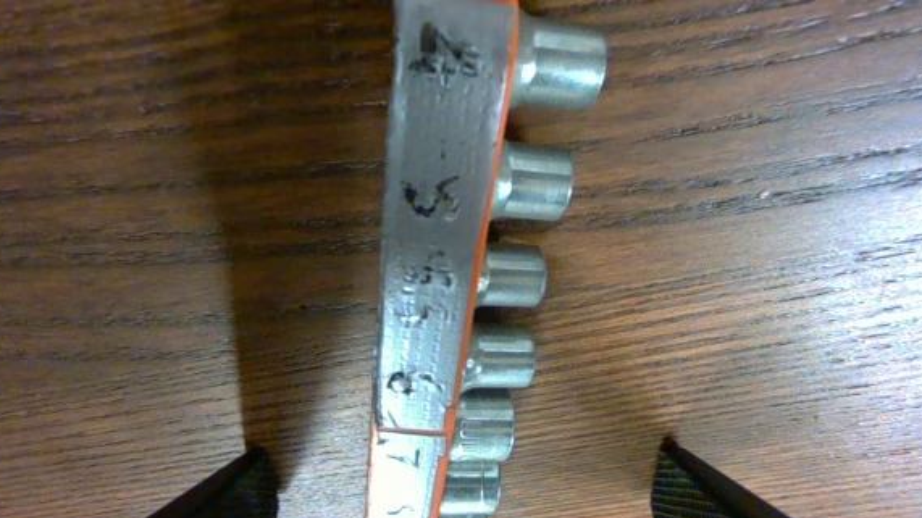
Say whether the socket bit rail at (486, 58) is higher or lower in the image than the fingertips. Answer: higher
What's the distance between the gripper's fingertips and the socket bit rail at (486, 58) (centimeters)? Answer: about 7.2 centimeters
